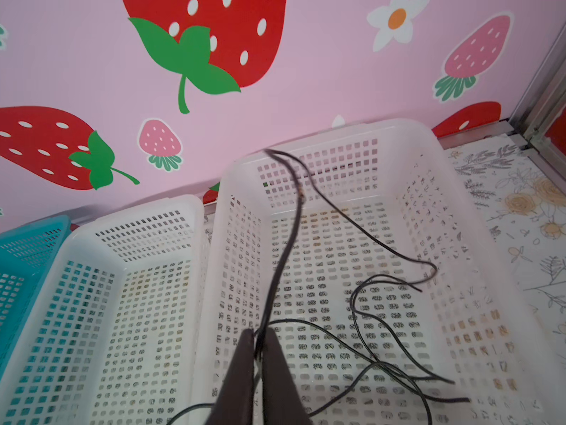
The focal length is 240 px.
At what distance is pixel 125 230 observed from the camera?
0.36 meters

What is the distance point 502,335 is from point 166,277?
1.357 feet

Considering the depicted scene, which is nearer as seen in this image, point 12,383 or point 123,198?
point 12,383

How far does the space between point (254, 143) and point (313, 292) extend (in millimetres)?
229

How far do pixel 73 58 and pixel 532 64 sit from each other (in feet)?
1.91

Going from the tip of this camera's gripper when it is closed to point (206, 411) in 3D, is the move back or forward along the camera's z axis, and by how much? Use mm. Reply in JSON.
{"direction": "forward", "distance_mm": 109}

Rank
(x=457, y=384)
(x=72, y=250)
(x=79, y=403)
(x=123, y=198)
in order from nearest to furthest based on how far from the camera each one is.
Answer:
(x=457, y=384) < (x=79, y=403) < (x=72, y=250) < (x=123, y=198)

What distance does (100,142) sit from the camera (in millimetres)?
341

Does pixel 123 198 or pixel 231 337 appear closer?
pixel 231 337

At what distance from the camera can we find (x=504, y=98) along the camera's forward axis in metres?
0.38

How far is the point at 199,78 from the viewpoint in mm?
292

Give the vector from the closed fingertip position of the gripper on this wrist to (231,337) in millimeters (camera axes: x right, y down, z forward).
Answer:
(-46, 78, 161)

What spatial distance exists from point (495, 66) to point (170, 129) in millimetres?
452

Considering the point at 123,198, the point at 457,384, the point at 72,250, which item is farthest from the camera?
the point at 123,198

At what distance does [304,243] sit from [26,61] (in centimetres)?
41.2

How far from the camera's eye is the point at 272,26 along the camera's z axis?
262mm

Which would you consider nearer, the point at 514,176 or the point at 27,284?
the point at 514,176

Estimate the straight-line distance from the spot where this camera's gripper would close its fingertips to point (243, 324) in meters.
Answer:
0.21

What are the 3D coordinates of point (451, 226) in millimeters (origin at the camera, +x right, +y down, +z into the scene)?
(159, 12, 248)

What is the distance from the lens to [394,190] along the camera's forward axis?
0.35 meters

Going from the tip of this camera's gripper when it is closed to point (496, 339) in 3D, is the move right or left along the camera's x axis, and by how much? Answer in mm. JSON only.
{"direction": "right", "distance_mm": 175}

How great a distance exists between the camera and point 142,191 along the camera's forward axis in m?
0.43

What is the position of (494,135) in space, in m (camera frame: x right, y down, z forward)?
(0.324, -0.112, 0.403)

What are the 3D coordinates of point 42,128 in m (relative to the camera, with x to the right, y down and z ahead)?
(-0.354, -0.115, 0.310)

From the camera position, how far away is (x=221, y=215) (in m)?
0.30

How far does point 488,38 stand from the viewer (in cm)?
31.1

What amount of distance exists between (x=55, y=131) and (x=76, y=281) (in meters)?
0.22
